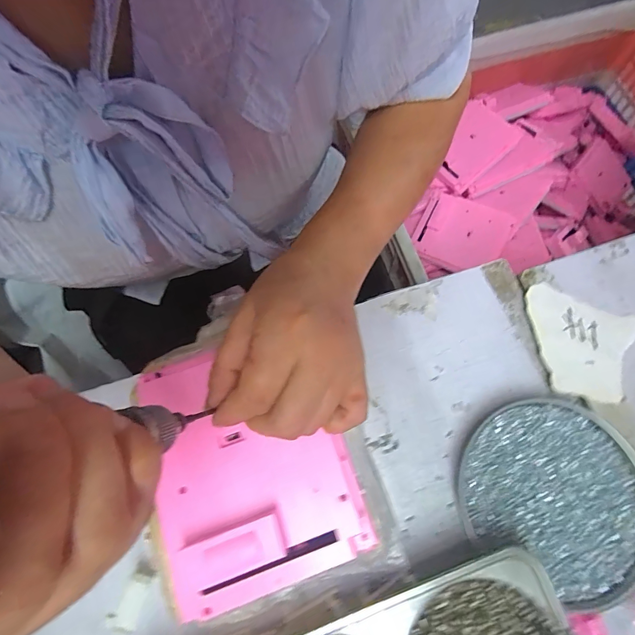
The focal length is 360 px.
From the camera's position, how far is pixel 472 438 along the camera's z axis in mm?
289

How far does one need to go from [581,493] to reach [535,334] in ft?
0.42

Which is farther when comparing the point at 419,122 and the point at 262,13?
the point at 419,122

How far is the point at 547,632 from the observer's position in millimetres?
217

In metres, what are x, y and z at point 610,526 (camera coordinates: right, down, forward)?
(0.217, 0.154, 0.255)

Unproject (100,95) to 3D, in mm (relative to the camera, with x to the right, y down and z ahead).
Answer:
(-100, -103, 173)

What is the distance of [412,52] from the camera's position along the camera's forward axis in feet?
0.74

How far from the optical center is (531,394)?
0.975 feet

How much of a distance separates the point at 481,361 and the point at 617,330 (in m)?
0.12

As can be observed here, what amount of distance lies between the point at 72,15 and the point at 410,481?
345 mm

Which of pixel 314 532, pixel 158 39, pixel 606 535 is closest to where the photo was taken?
pixel 158 39

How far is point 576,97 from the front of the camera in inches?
33.77

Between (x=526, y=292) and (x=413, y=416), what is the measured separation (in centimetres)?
15.5

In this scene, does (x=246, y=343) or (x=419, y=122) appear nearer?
(x=246, y=343)

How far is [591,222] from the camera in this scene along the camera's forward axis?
85.1 cm

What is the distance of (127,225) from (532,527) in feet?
1.13

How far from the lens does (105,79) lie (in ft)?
0.57

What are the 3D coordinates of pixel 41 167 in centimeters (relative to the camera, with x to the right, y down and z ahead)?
(-14.7, -8.1, 20.3)

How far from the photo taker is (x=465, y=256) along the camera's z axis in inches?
25.66

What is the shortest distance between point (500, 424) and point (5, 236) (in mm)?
363

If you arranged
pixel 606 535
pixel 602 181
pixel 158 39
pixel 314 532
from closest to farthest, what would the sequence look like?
1. pixel 158 39
2. pixel 314 532
3. pixel 606 535
4. pixel 602 181

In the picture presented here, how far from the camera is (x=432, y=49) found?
0.756 feet

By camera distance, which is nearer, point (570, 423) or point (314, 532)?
point (314, 532)
